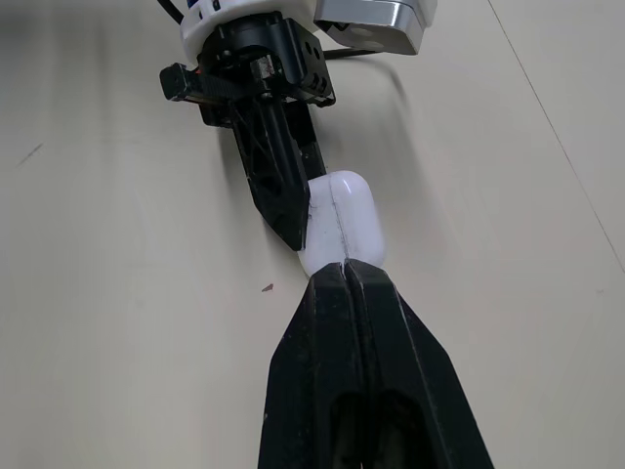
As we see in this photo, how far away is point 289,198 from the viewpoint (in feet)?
0.571

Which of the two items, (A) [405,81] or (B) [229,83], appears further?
(A) [405,81]

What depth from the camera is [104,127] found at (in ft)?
0.730

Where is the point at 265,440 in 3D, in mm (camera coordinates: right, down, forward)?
(-7, 29, 55)

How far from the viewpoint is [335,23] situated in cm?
17.5

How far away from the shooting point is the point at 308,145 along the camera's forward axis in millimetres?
206

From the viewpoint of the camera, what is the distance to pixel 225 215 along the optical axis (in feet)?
0.701

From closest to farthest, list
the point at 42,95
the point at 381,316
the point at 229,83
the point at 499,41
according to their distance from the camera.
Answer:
1. the point at 381,316
2. the point at 229,83
3. the point at 42,95
4. the point at 499,41

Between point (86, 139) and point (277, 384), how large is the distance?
216 mm

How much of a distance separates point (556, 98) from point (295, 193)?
24.4cm

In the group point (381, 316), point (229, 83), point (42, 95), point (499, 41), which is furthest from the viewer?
point (499, 41)

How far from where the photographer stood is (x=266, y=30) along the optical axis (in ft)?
0.540

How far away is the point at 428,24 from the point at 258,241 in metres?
0.139

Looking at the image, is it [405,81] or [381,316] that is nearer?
[381,316]

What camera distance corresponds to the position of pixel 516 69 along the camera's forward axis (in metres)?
0.296

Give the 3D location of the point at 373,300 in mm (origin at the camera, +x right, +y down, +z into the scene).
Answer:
(11, 12, 73)

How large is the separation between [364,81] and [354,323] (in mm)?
236

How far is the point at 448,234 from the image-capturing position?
23.2 cm

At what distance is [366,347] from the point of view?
0.213 ft

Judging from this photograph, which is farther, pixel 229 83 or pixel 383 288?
pixel 229 83

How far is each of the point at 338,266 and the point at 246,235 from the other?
0.126 metres

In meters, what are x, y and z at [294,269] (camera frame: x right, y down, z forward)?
(-0.011, 0.017, 0.208)

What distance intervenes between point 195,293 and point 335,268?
0.413ft
